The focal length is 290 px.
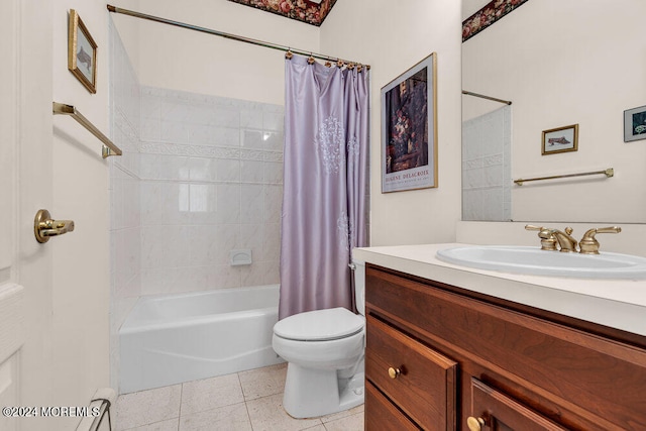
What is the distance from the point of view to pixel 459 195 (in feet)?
4.34

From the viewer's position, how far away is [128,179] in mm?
1811

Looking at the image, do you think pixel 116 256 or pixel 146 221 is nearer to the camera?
pixel 116 256

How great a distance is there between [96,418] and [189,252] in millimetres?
1290

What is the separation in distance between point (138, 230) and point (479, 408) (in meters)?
2.25

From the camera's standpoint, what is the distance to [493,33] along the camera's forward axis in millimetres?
1156

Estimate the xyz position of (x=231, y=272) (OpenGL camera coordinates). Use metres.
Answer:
(-0.75, -0.47, -2.38)

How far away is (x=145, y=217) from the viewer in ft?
7.03

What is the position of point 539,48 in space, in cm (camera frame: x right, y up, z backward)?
(75, 58, -101)

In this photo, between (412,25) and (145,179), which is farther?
(145,179)

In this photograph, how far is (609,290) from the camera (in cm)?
43

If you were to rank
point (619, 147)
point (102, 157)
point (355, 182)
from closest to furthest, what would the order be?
1. point (619, 147)
2. point (102, 157)
3. point (355, 182)

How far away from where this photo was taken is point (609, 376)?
0.38 m

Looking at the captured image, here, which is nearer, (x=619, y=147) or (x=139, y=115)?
(x=619, y=147)

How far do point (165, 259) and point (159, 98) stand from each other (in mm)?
1217

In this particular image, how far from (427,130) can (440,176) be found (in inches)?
9.6

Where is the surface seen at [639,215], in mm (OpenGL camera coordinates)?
(847, 0, -774)

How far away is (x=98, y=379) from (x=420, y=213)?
1.70 meters

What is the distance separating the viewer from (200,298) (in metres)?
2.22

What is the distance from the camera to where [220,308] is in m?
2.29

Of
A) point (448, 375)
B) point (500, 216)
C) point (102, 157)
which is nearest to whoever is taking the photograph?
point (448, 375)

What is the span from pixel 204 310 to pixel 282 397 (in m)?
1.00

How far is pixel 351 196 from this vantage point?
1.84 m
